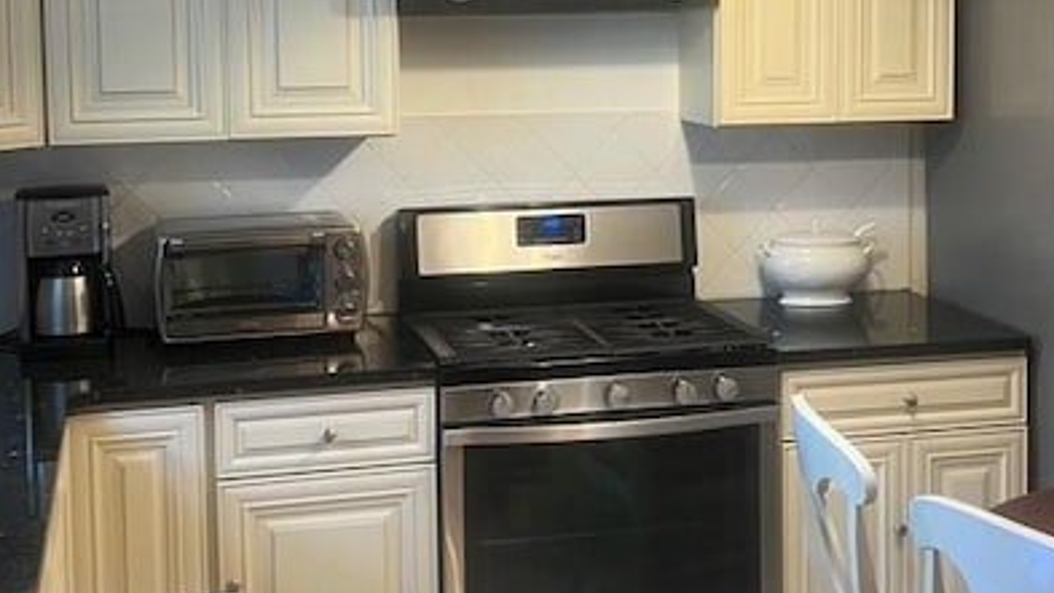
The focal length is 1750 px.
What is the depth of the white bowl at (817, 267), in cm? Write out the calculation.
Opposite edges: (757, 263), (877, 257)
Actual span ≈ 29.4 cm
Span in pixels = √((877 - 757)² + (263 - 257)²) = 120 px
Depth = focal length × actual span / span in pixels = 1750 × 29.4 / 120 = 428.8 cm
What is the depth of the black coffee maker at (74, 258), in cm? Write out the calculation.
Opposite edges: (64, 185), (73, 348)
Actual span ≈ 34.9 cm
Span in pixels = √((73 - 64)² + (348 - 185)²) = 163 px
Depth = focal length × actual span / span in pixels = 1750 × 34.9 / 163 = 374.7 cm
